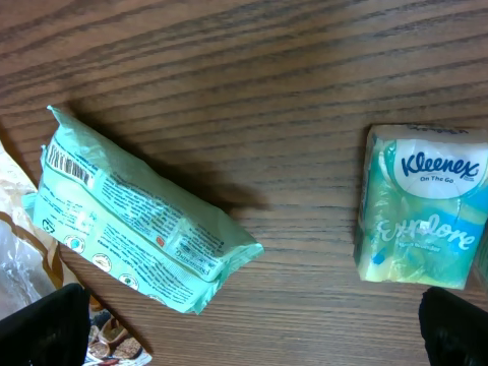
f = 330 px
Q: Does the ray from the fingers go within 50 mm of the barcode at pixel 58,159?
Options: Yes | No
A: No
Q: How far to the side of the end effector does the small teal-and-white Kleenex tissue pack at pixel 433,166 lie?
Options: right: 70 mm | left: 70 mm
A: right: 70 mm
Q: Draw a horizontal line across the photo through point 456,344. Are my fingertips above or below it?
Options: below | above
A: above
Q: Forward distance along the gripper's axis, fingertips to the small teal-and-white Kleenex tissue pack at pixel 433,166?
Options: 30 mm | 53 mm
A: 53 mm
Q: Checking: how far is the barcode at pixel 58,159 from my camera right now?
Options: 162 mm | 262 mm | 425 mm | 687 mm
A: 162 mm
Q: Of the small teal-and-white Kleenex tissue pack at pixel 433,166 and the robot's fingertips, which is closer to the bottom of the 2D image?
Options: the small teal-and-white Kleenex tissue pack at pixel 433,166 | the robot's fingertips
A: the robot's fingertips
